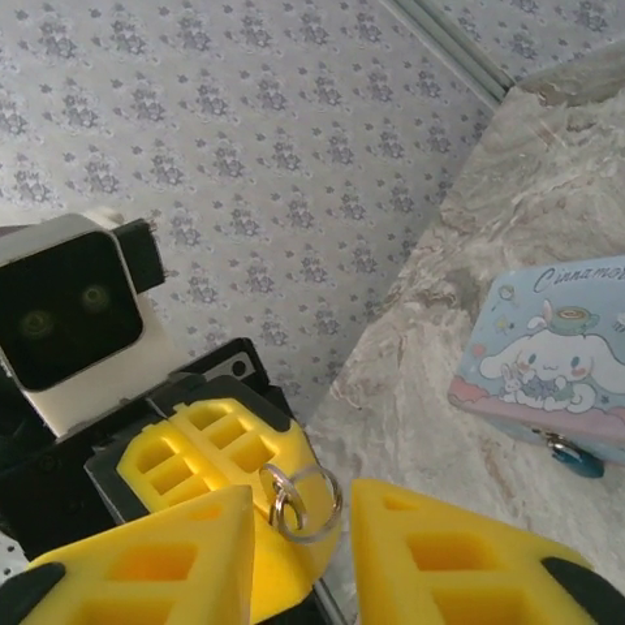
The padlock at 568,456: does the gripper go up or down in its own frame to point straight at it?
Down

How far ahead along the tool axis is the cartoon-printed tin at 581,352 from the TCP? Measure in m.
0.222 m

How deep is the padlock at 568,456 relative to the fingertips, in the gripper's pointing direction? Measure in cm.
20.6 cm

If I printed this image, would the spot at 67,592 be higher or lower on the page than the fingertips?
Lower

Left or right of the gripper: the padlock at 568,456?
Right

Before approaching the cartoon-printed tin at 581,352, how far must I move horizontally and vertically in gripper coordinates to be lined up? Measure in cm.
18.9 cm to the right, then 9.4 cm down

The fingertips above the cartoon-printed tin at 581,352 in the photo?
No

